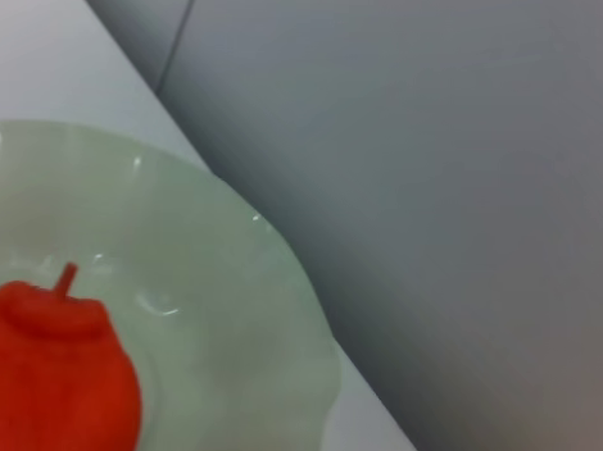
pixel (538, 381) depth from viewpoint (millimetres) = 381
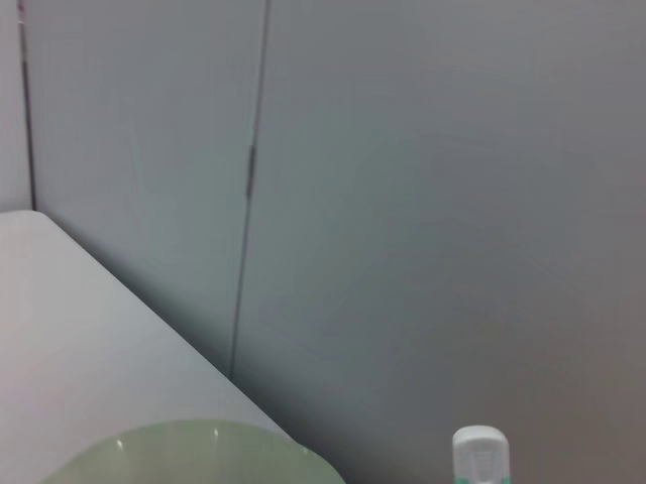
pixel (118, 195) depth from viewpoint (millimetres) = 679
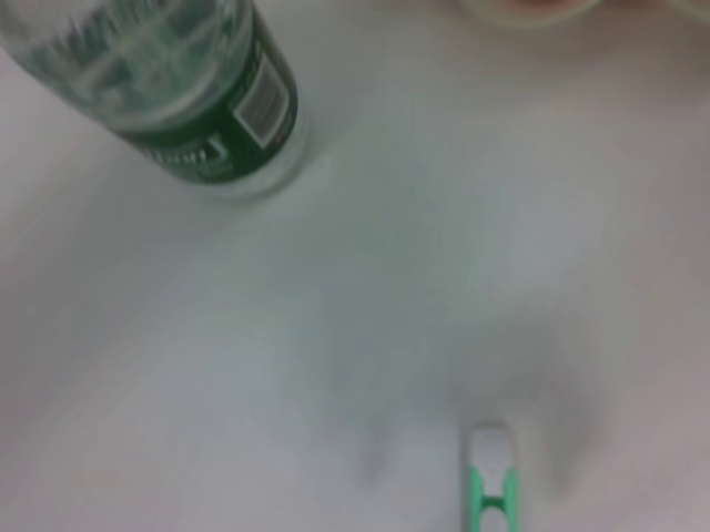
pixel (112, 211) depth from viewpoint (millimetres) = 273
